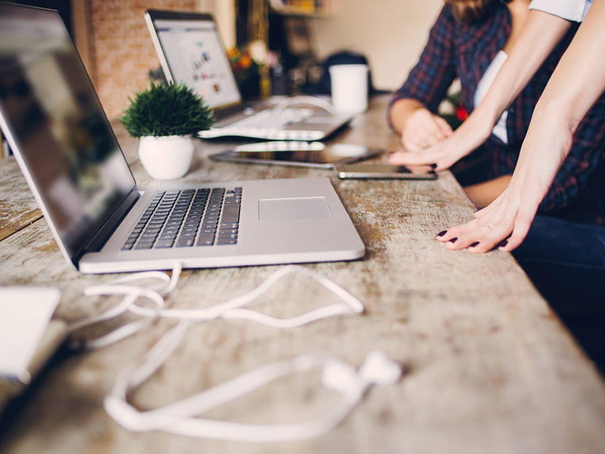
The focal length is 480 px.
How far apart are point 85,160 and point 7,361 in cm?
37

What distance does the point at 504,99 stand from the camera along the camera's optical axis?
0.99m

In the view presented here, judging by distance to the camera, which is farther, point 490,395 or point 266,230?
point 266,230

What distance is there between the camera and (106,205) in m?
0.63

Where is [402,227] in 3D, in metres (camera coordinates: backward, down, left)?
(-0.65, 0.00, -0.14)

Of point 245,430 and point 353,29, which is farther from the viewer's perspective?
point 353,29

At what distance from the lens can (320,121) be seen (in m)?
1.39

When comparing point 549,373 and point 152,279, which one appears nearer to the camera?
point 549,373

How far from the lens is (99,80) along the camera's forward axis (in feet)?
12.3

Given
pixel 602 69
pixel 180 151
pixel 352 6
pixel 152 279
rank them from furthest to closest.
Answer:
pixel 352 6 → pixel 180 151 → pixel 602 69 → pixel 152 279

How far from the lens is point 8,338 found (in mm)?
347

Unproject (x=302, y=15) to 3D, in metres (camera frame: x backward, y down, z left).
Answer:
(-4.40, -1.95, 0.00)

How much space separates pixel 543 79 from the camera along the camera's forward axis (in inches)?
41.6

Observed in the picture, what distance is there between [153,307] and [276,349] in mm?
143

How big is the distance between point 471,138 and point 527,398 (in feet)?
2.53

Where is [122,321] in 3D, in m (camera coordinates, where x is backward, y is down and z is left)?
(-0.44, 0.09, 0.16)

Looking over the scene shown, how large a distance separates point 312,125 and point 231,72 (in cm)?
50

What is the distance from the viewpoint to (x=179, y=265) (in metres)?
0.52

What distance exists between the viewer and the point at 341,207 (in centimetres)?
67

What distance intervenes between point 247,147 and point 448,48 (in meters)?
0.70

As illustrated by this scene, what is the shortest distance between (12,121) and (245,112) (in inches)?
47.5

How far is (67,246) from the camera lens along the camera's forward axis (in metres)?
0.51

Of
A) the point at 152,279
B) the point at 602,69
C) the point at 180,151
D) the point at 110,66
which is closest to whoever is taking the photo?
the point at 152,279
